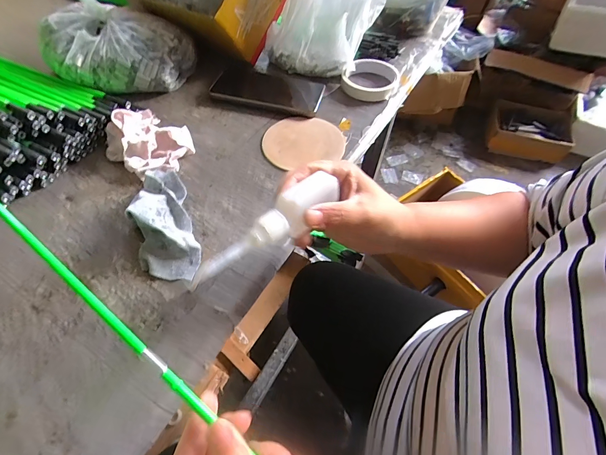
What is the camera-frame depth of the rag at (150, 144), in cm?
40.5
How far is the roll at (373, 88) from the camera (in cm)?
51.0
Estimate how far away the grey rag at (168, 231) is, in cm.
33.2
